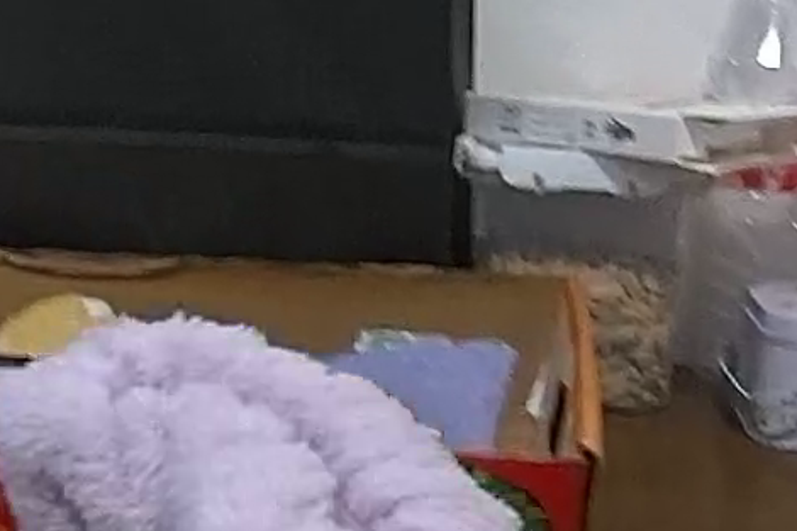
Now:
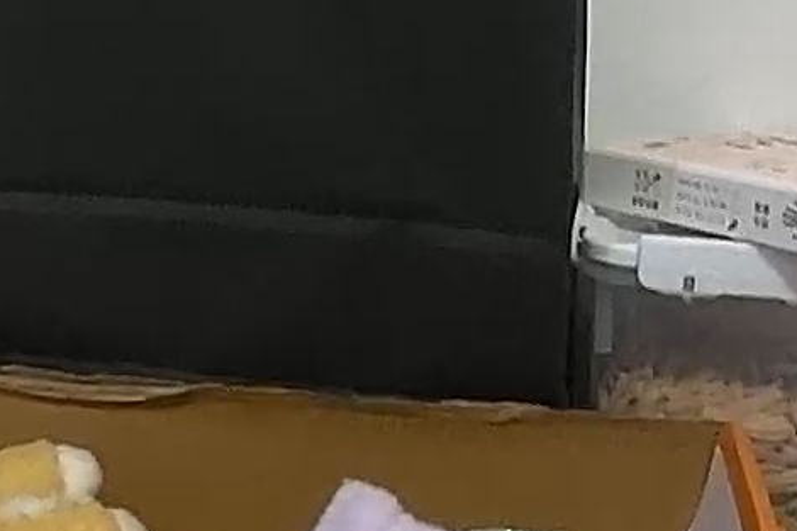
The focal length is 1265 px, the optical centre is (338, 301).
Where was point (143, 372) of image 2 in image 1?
[141, 257]
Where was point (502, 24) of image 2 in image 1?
out of view
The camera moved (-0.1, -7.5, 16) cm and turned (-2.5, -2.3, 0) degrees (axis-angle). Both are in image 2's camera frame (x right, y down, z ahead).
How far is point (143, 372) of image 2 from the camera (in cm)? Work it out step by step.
Match in image 1: (141, 257)
Lens distortion: small
Without the rotation = (141, 257) rotated by (2.5, 2.3, 0) degrees = (192, 202)
Disparity in y = 202 - 372 = -170 px
Pixels from centre = 202 - 301 = -99 px
Depth = (focal length · move down - pixels from centre · move ahead) / disparity = (1265 · (-7.5) - (-99) · 16) / (-170) = (-9487.5 - (-1584)) / (-170) = -7903.5 / (-170) = 46.5 cm
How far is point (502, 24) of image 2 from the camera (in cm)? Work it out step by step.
Match in image 1: out of view, so can't triangulate
Depth ≈ 39.0 cm
